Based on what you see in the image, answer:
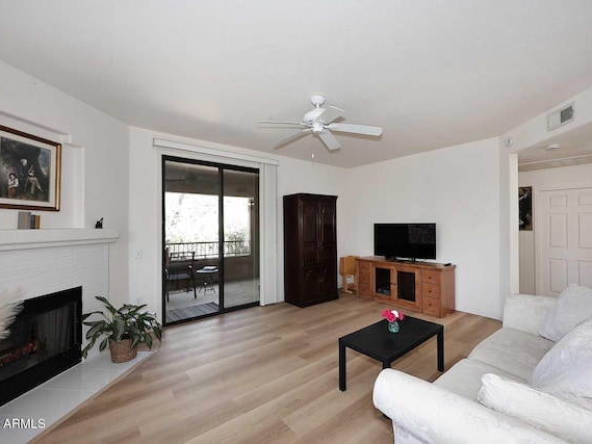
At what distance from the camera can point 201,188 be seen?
428 centimetres

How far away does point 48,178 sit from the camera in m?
2.57

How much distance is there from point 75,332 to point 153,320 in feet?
2.17

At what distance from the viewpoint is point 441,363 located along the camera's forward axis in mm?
2586

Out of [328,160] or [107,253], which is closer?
[107,253]

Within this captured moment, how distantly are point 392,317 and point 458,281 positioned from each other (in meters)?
2.52

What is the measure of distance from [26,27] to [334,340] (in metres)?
3.72

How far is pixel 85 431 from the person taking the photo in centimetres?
195

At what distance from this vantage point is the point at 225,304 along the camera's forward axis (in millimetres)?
4477

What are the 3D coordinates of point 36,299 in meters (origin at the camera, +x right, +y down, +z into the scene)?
(-2.16, 0.65, 2.39)

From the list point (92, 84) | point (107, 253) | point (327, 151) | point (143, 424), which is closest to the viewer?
point (143, 424)

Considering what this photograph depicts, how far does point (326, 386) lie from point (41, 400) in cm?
224

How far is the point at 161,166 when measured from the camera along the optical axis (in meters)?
3.81

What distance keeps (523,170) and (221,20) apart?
5384 mm

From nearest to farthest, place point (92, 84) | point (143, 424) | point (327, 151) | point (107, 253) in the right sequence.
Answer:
point (143, 424) → point (92, 84) → point (107, 253) → point (327, 151)

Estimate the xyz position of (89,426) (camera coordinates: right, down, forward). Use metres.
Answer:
(-1.44, 1.43, 1.99)

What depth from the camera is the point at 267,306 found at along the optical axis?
4.72m

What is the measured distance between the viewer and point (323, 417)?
6.68ft

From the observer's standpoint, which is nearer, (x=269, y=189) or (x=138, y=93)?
(x=138, y=93)

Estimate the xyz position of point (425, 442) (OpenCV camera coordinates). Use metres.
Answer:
(0.58, 0.99, 1.24)

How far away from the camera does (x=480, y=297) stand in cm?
408

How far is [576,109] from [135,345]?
4849 millimetres

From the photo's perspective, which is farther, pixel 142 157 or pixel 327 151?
pixel 327 151
